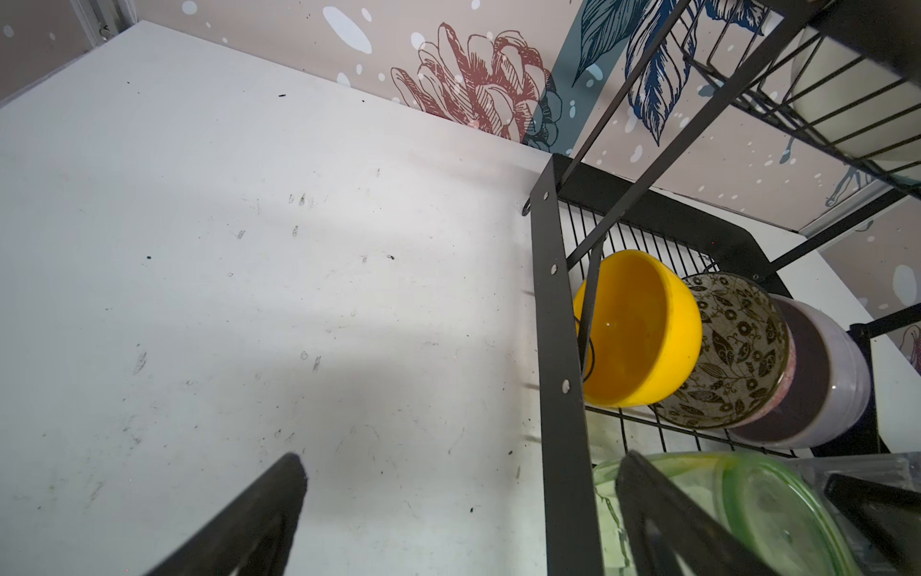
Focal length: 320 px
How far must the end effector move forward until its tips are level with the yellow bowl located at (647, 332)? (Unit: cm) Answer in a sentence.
Along the tool axis, the yellow bowl located at (647, 332) sits beyond the tool tip by 13.6 centimeters.
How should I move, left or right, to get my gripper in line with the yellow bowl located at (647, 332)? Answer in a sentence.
In this image, the yellow bowl located at (647, 332) sits on the gripper's right.
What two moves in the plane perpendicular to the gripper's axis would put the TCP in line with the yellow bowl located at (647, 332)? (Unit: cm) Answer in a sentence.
The in-plane displacement from the gripper axis to the yellow bowl located at (647, 332) amounts to 14.4 centimeters to the right and 5.3 centimeters down.
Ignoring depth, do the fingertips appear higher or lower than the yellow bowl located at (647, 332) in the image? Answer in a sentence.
The fingertips are lower in the image.
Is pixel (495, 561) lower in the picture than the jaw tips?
Yes.
